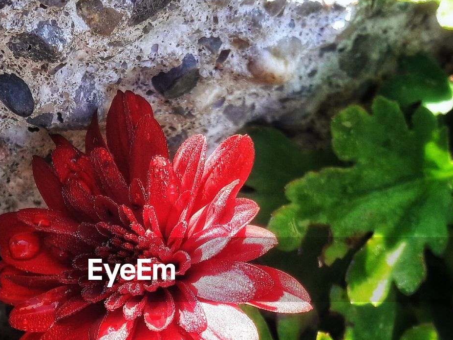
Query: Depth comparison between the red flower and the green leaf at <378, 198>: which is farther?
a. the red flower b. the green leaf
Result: b. the green leaf
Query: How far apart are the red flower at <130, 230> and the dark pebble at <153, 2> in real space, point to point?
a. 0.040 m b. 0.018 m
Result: a. 0.040 m
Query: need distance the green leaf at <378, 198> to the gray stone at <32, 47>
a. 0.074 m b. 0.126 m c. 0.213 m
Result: a. 0.074 m
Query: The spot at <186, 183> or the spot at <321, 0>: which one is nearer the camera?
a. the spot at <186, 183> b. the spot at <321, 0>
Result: a. the spot at <186, 183>
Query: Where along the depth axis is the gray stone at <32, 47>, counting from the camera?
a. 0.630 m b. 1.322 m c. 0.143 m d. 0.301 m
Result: c. 0.143 m
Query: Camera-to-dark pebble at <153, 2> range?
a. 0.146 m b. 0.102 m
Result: a. 0.146 m
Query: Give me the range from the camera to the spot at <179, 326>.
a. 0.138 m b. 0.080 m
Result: a. 0.138 m
